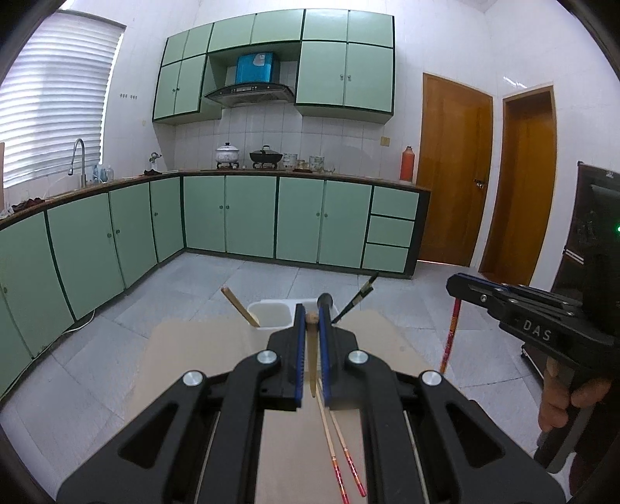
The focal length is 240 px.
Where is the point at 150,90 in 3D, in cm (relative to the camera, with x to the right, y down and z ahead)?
(-168.0, -169.5, 159.1)

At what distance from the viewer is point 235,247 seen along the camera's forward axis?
207.6 centimetres

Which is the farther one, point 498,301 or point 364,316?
point 364,316

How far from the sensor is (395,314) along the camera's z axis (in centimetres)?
147.9

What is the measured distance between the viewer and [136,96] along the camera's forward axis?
1443mm

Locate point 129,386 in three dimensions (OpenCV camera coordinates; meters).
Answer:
(-0.811, 0.590, 0.698)

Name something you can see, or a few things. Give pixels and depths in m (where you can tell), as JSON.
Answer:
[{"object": "white holder", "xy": [271, 312], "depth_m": 0.406}, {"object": "plain chopstick", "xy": [312, 371]}, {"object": "counter", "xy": [186, 349], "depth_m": 0.414}]

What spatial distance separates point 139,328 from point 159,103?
218.6 centimetres

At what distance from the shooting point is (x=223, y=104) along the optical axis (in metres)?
2.023

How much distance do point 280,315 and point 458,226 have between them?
8.298ft

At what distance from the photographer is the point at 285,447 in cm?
25.6

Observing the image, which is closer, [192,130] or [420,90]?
[420,90]

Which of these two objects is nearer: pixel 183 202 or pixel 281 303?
pixel 281 303

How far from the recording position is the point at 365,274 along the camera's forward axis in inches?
78.55

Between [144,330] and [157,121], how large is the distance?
83.87 inches

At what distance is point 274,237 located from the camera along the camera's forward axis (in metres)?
1.987

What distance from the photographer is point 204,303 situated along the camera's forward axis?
1.409m

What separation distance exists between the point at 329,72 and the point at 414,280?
6.302 feet
